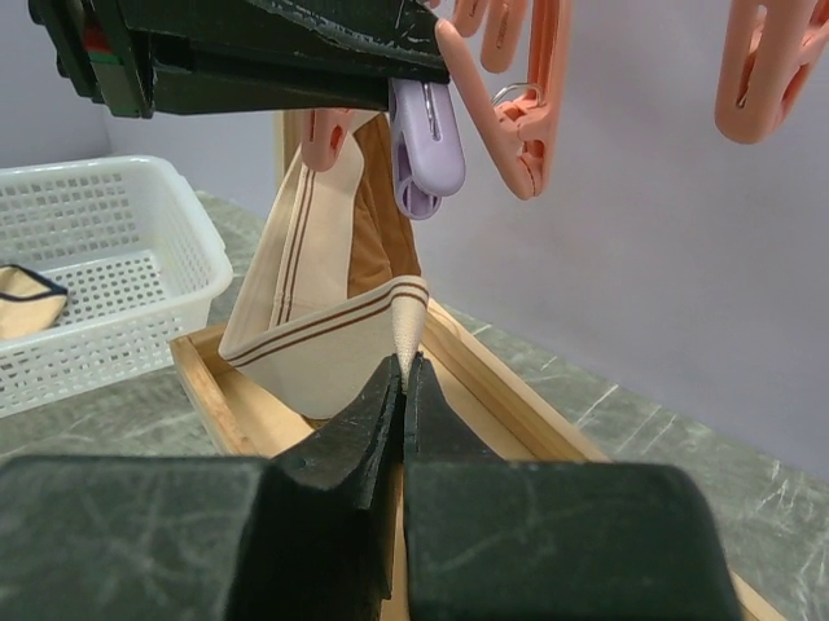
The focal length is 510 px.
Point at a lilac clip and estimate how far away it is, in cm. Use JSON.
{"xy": [428, 149], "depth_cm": 13.2}
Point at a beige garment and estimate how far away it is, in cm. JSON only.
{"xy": [26, 299], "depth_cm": 48.4}
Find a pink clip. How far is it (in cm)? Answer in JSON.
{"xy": [324, 136], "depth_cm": 18.2}
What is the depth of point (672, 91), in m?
0.39
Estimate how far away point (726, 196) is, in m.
0.41
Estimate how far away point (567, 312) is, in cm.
53.0
